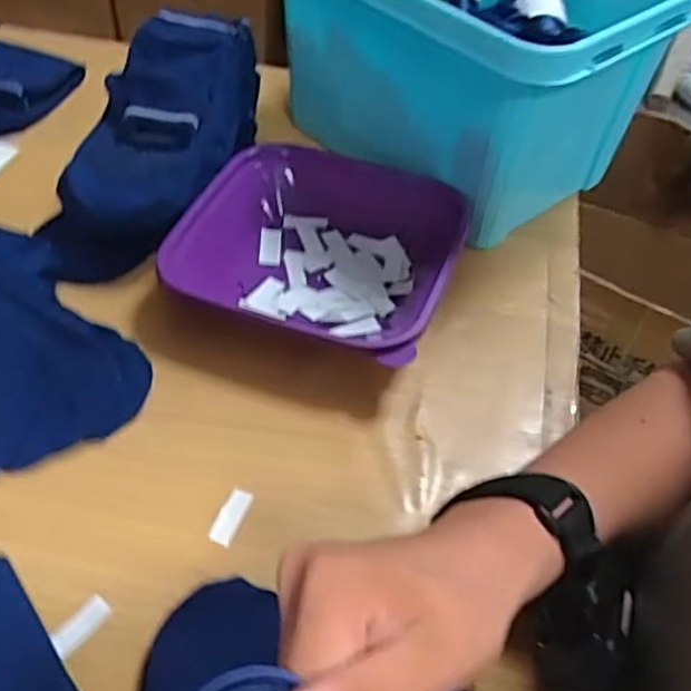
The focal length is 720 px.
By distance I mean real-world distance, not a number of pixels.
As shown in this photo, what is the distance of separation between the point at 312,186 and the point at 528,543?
0.362m

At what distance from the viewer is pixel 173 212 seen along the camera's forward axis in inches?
19.76

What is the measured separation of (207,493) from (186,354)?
0.109 m

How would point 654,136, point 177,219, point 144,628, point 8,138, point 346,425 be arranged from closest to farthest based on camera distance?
1. point 144,628
2. point 346,425
3. point 177,219
4. point 8,138
5. point 654,136

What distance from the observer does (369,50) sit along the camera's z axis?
54.9 centimetres

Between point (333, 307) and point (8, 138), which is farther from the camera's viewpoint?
point (8, 138)

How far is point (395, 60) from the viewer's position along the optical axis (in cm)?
53.3

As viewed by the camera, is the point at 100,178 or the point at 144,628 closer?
the point at 144,628

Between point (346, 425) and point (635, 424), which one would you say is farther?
point (346, 425)

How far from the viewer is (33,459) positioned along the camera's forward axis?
0.403 metres

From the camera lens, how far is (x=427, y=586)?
244mm

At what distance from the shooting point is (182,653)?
0.334 m

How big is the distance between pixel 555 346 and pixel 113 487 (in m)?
0.304

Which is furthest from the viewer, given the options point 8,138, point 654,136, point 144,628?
point 654,136

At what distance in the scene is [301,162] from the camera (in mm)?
571

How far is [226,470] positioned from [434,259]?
0.218 metres

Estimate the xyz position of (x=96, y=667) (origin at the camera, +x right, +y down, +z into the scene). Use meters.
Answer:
(-0.121, 0.156, 0.328)

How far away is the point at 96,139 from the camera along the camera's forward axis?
528 millimetres

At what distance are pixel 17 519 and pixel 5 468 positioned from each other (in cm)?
3.6

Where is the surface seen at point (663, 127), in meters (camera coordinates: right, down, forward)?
(0.488, -0.332, 1.202)

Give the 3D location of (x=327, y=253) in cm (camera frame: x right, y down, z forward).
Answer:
(-1.7, -6.6, 54.8)

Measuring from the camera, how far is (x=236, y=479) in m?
0.411

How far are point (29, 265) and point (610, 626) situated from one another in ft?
1.268
